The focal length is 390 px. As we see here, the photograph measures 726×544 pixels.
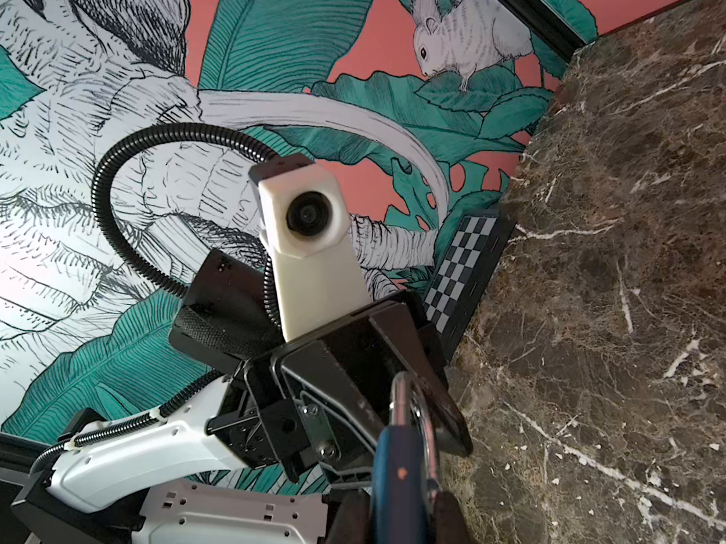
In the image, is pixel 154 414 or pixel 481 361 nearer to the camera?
pixel 154 414

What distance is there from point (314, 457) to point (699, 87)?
52.5 centimetres

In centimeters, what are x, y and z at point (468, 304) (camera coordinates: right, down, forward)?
(17.3, 5.2, 62.0)

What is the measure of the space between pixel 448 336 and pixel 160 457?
0.426 m

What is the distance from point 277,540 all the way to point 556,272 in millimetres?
442

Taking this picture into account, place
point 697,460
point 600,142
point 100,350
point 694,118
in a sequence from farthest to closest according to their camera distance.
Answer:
point 100,350 → point 600,142 → point 694,118 → point 697,460

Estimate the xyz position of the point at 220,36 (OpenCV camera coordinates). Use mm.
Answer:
(-211, -330, 622)

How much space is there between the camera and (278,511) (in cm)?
43.9

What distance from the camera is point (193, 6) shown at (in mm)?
608

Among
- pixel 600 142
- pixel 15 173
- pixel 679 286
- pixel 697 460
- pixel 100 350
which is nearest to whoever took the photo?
pixel 697 460

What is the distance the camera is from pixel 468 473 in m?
0.484

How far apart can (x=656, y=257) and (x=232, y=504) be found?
0.509 m

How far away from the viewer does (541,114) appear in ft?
2.431

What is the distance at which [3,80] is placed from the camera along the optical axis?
58.1 centimetres

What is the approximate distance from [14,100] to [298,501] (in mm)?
632

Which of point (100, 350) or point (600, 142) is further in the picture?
point (100, 350)

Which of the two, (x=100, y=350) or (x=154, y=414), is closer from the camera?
(x=154, y=414)

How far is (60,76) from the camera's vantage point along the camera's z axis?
592mm

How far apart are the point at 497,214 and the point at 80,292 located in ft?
2.197

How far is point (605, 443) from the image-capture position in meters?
0.336

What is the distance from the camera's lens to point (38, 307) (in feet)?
2.125

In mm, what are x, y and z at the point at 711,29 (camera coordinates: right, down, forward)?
(395, -256, 422)

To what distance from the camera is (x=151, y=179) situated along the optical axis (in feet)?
2.100
